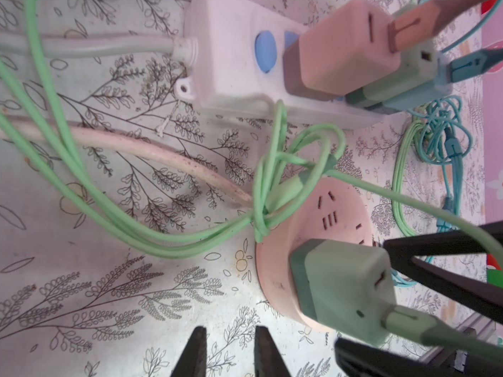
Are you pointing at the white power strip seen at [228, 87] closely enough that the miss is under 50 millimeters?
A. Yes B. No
B

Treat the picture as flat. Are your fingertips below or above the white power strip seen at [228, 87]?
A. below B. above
A

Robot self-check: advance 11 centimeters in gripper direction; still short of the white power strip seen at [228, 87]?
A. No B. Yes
A

